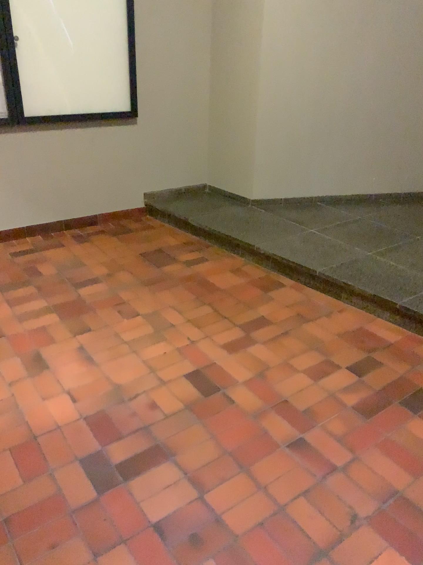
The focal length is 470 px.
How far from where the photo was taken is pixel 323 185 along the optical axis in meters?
4.32

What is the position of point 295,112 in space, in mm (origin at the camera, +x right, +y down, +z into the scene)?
(715, -1381, 3953)

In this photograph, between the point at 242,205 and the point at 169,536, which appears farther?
the point at 242,205

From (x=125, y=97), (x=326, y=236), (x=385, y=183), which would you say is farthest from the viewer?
(x=385, y=183)

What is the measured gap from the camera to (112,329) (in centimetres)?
264

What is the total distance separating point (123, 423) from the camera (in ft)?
6.49

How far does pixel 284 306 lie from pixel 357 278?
51 cm

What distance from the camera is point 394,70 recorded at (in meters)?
3.98

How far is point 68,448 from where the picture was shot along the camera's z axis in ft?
6.05

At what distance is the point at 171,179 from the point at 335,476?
3241 mm

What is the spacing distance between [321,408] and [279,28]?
2958mm

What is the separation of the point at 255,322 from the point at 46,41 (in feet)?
8.15

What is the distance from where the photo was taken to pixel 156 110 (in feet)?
13.3

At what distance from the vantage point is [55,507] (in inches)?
63.7

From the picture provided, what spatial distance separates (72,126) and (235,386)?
2.53 m

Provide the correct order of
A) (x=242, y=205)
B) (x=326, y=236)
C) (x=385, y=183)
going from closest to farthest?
(x=326, y=236) → (x=242, y=205) → (x=385, y=183)

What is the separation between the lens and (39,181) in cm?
370

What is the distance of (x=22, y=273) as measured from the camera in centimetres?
321

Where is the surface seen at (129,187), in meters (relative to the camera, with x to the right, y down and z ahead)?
(-0.72, -0.79, 4.20)

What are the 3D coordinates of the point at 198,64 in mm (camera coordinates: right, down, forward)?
(-108, -1859, 4105)

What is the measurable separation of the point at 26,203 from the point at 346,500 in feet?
10.3

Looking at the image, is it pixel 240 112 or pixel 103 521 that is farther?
pixel 240 112
